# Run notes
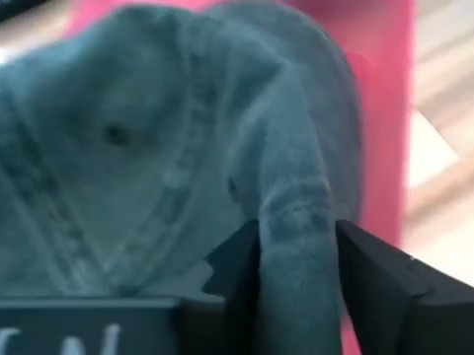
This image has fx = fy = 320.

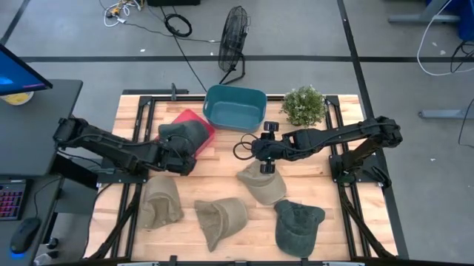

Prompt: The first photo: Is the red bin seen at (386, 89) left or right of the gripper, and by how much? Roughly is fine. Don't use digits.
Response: right by seven centimetres

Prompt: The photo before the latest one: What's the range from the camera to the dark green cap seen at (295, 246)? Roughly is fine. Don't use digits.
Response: nine centimetres

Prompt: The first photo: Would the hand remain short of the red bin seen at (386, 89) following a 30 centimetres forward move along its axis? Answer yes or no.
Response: no

